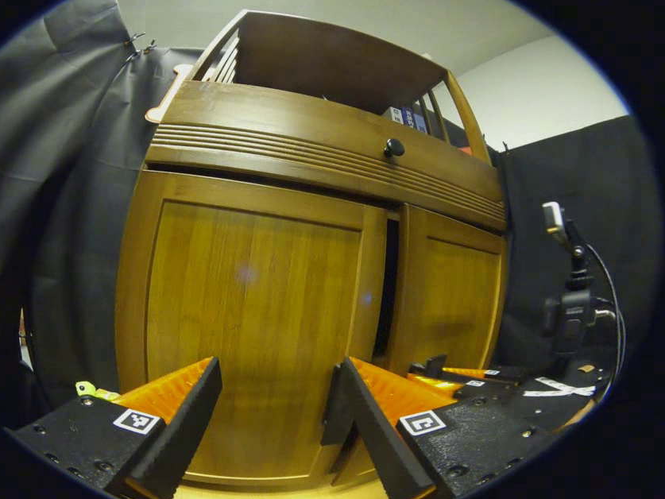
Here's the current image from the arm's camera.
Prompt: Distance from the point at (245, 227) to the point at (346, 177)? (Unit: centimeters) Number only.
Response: 12.3

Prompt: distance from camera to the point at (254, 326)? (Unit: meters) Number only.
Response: 0.215

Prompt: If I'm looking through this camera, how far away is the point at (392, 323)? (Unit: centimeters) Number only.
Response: 27.0

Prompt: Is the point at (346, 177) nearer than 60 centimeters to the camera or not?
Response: Yes.

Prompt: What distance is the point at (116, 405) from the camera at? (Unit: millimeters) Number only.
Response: 51

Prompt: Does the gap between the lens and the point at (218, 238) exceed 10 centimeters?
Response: Yes.

